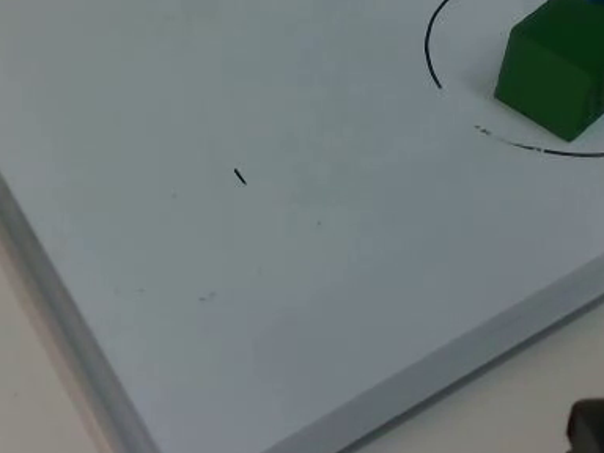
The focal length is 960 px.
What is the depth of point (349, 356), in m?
0.435
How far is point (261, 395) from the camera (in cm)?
42.4
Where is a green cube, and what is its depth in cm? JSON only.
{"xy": [573, 52], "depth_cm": 48.5}
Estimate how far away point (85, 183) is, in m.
0.509
